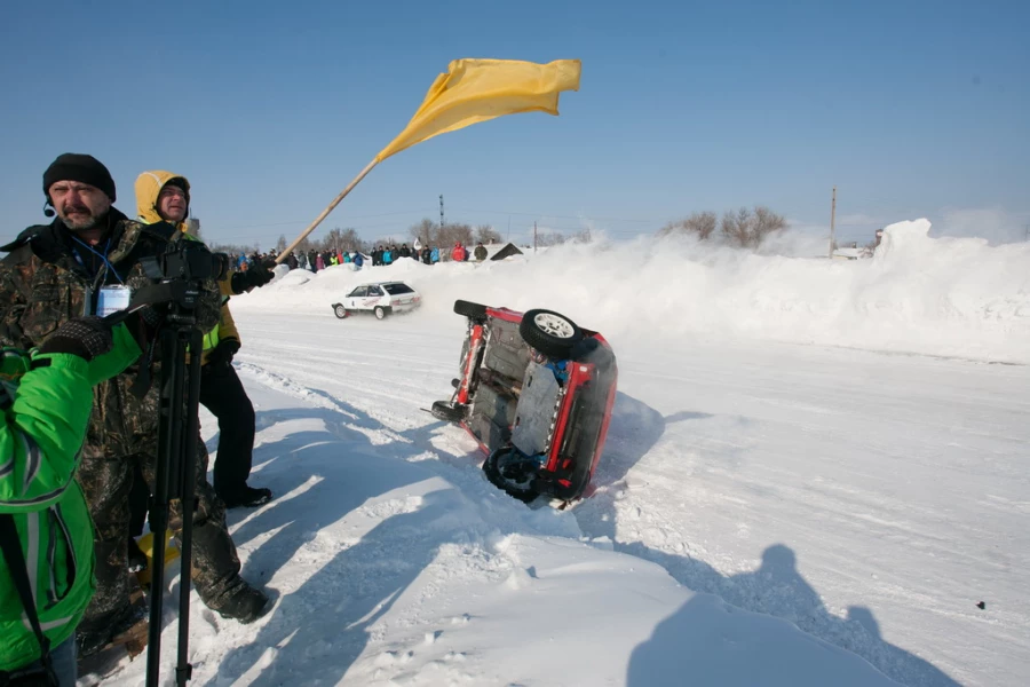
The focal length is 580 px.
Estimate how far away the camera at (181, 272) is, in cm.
216.2
